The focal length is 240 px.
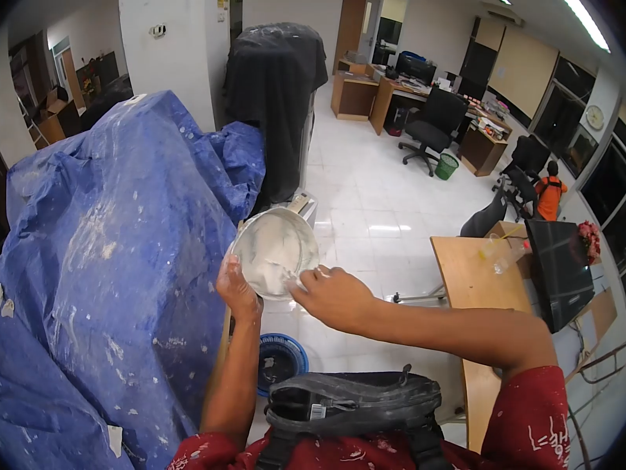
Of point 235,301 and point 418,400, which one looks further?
point 235,301

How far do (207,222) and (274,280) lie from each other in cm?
34.4

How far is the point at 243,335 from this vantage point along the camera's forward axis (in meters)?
0.372

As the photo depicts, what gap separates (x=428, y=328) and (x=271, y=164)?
41.69 inches

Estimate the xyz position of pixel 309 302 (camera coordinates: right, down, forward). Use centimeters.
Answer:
(-0.4, 9.7, 33.7)

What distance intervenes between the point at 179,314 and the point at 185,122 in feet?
2.244

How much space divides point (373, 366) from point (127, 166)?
162.0 cm

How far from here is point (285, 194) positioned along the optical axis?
130.7 cm

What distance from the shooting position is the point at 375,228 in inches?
77.40

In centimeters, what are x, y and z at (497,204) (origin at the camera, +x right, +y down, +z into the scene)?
(131.6, -21.8, 134.0)

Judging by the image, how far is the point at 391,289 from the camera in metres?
1.603

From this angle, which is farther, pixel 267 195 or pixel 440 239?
pixel 267 195

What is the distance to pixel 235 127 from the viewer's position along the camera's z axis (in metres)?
1.044

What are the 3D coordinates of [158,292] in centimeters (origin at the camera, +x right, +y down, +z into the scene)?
(-32.5, 12.1, 42.3)

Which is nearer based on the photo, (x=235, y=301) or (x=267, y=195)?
(x=235, y=301)

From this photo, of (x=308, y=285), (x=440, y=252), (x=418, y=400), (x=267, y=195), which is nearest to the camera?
(x=418, y=400)

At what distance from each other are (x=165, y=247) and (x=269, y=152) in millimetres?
766

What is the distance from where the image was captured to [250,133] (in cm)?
106.4

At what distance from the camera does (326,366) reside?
1304mm

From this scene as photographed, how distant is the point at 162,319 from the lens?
1.315 feet

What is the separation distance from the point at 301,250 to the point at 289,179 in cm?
84.6

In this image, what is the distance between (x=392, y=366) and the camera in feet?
4.414

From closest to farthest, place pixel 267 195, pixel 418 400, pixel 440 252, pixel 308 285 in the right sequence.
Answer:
pixel 418 400 → pixel 308 285 → pixel 440 252 → pixel 267 195
